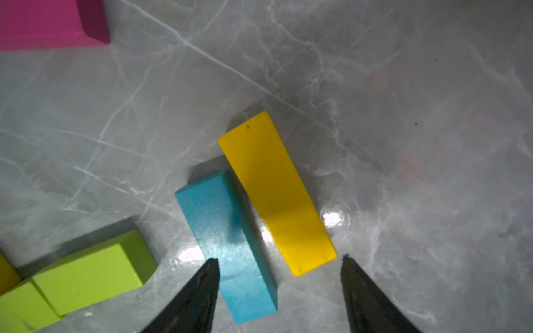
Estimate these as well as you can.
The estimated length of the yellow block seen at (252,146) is 9.0 cm.
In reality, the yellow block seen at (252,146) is 3.0 cm wide.
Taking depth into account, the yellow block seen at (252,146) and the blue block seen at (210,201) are 3.8 cm apart.
